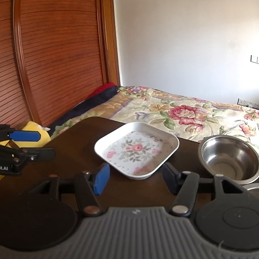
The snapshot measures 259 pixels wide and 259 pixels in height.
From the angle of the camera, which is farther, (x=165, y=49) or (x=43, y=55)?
(x=165, y=49)

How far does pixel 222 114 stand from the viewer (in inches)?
36.94

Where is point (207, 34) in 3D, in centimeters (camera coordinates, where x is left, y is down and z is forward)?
(-88.8, -112.5, 132.8)

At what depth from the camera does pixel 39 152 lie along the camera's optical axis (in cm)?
18.3

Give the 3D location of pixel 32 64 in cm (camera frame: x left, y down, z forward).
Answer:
(55.0, -36.3, 65.7)

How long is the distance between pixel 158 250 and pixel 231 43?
6.411 ft

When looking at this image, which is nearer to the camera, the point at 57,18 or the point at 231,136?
the point at 231,136

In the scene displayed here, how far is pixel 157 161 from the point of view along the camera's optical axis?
279mm

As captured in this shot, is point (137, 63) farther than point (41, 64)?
Yes

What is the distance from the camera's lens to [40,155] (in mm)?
183

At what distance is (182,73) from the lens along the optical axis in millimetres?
1752

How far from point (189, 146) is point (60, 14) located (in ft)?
3.38

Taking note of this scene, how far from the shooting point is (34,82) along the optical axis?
704 mm

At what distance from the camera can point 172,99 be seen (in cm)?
118.7

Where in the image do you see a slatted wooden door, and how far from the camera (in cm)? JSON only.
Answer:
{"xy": [55, 58], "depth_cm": 77.7}

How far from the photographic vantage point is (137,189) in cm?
23.4

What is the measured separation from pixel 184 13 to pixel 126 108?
144.4 cm

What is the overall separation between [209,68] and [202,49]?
0.822 ft

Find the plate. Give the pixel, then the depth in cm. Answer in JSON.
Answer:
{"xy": [136, 150], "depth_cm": 31.4}
